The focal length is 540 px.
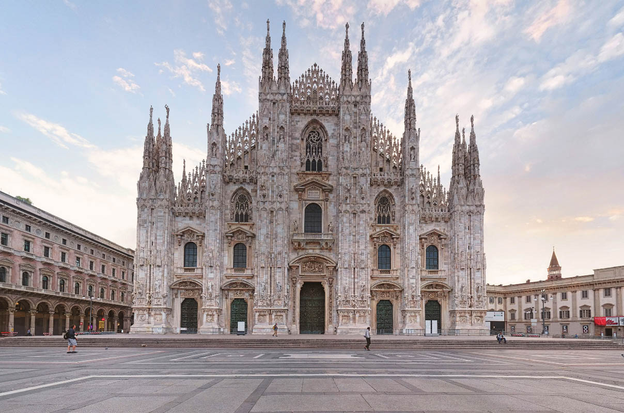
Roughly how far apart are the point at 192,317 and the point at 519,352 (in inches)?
1054

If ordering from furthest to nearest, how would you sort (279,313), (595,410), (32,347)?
(279,313), (32,347), (595,410)

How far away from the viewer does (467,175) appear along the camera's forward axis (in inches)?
1897

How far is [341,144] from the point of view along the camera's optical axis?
47.1 m

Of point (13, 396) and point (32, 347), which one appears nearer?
point (13, 396)

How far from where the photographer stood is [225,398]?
1217 cm

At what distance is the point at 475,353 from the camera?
29.5 metres

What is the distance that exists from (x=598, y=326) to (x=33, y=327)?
217 feet

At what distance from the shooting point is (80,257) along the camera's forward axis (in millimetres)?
66188

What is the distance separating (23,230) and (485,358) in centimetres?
4756

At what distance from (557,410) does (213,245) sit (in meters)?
36.6

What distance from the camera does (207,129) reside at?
154 feet

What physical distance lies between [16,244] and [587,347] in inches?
2009

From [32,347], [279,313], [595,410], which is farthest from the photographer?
[279,313]

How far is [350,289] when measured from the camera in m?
44.9

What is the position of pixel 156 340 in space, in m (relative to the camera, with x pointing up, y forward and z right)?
(-8.68, 34.56, -10.05)

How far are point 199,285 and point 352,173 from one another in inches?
635

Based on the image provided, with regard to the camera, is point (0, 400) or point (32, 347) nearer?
point (0, 400)

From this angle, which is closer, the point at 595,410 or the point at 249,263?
the point at 595,410

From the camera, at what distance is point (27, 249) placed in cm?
5519

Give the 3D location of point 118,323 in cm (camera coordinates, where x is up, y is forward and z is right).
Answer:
(-1729, 7881, -2846)

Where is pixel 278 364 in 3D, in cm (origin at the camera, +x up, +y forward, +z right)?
(-620, 2103, -133)

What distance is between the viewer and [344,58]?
159ft
